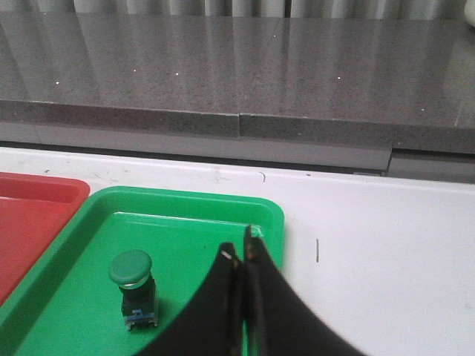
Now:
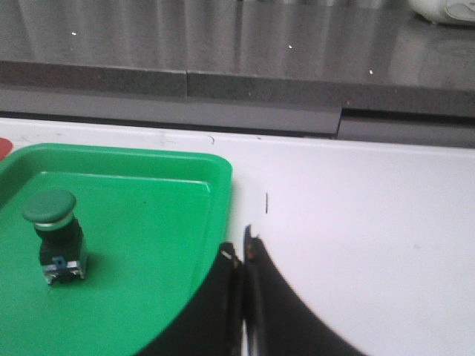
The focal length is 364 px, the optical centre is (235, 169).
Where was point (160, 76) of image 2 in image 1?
[216, 118]
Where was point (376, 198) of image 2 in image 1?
[427, 245]
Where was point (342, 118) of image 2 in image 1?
[393, 155]
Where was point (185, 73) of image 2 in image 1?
[238, 115]
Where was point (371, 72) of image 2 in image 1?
[423, 109]
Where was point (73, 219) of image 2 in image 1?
[149, 277]
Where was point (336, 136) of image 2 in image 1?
[386, 172]
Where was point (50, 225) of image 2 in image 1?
[132, 285]
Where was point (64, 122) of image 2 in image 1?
[129, 156]
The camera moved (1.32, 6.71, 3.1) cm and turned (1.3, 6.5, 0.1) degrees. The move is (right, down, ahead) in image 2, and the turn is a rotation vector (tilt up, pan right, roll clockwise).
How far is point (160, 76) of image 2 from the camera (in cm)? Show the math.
Same point in image 1: (216, 118)
Lens distortion: small
With the camera's turn undone = (216, 118) rotated by (-1.3, -6.5, -0.1) degrees = (174, 126)
Parallax in y = 126 - 76 = 50 px
Pixels from centre = 126 - 169 = -43 px
Depth = (focal length × move down - pixels from centre × move ahead) / parallax = (364 × 6.71 - (-43) × 3.1) / 50 = (2442.44 - (-133.3)) / 50 = 2575.74 / 50 = 51.5 cm
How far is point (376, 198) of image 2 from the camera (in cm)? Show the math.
Same point in image 1: (427, 245)
Lens distortion: small
With the camera's turn undone = (427, 245) rotated by (-1.3, -6.5, -0.1) degrees = (378, 249)
Parallax in y = 249 - 198 = 51 px
Pixels from centre = 249 - 169 = 80 px
Depth = (focal length × move down - pixels from centre × move ahead) / parallax = (364 × 6.71 - 80 × 3.1) / 51 = (2442.44 - 248) / 51 = 2194.44 / 51 = 43.0 cm
